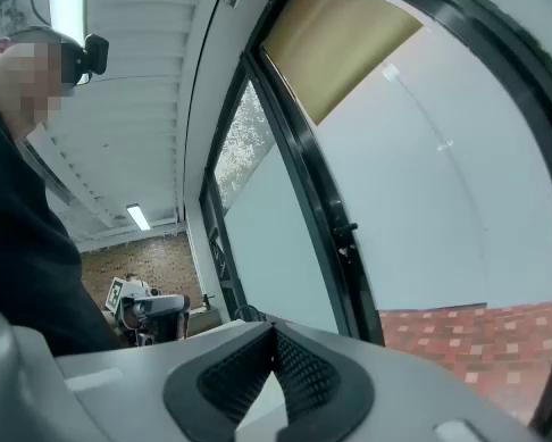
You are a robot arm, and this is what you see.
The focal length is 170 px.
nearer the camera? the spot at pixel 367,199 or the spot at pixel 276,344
spot at pixel 276,344
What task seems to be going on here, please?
Unclear; no object is visibly being handled.
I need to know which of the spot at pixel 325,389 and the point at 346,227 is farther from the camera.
point at 346,227
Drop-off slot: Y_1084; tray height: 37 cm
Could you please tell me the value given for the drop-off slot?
The drop-off slot is Y_1084.
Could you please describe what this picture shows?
A tilted wide-angle view from a gripper shows a person in dark clothing with a device on their head, a pale surface, large black-framed windows, and a room with a white ceiling and a lit lamp.
